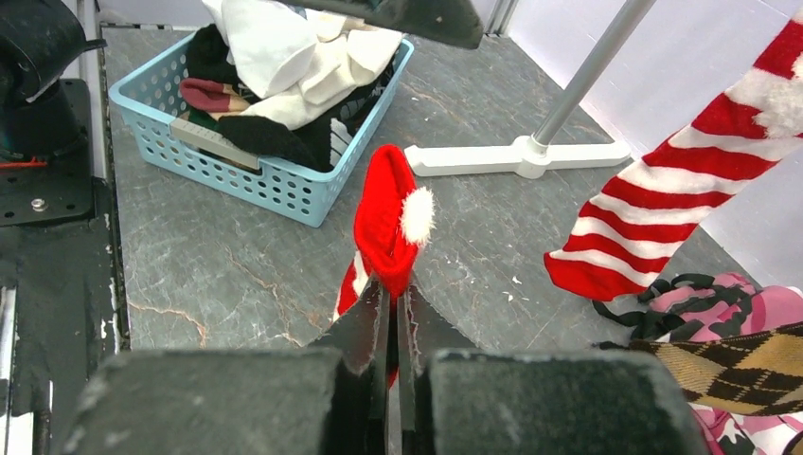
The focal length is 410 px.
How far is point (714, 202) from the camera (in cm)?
23.5
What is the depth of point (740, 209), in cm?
56.4
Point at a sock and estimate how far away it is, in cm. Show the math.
Location: (272, 35)
Edge pixels: (232, 53), (313, 28)
Size in the image = √((313 - 232)² + (53 - 28)²) = 85 px
True size ≈ 7.8 cm
Distance = focal length · true size / size in the image = 410 · 7.8 / 85 = 37.6 cm
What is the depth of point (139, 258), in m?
0.35
